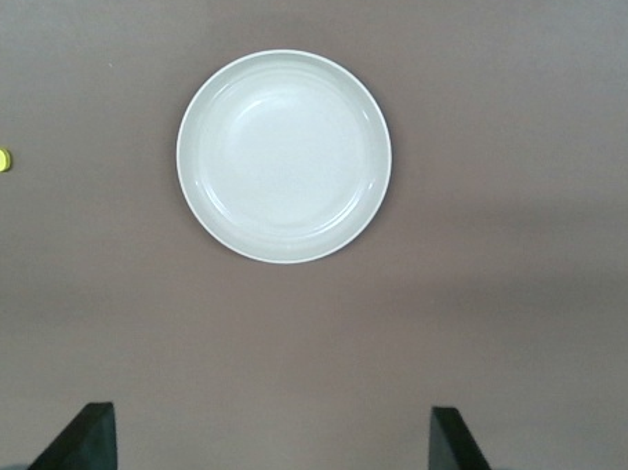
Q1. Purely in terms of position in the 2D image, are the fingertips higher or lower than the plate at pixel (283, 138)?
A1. Lower

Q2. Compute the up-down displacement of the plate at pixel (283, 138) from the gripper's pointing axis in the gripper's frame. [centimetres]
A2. Up by 10.0 cm

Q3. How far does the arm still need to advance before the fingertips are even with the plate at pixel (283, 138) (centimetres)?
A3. 35.6 cm

